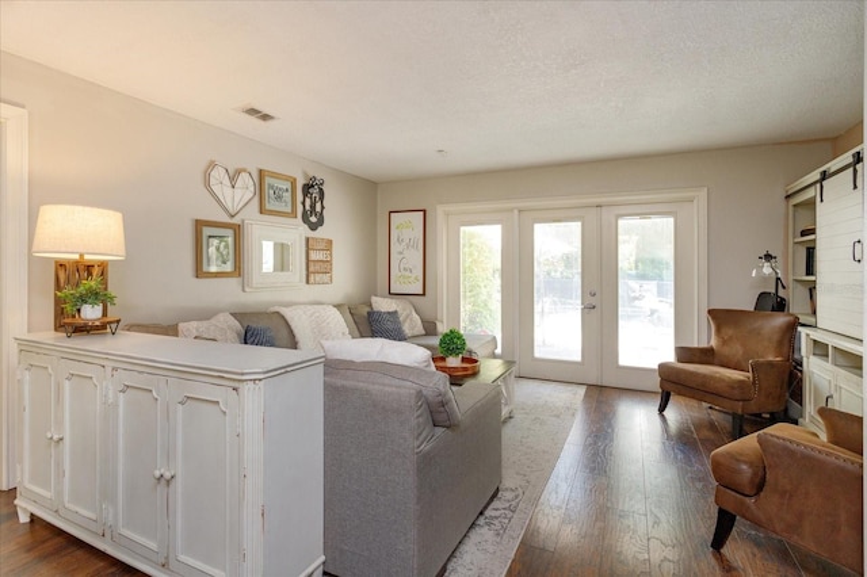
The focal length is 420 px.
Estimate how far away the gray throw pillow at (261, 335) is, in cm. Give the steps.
Edge pixels: (243, 336), (274, 338)
Real span ~ 24.4 cm
Apparent span = sqrt((274 - 243)**2 + (338 - 336)**2) = 31 px
Distance from the camera = focal length * real span / apparent span = 420 * 24.4 / 31 = 330.6 cm
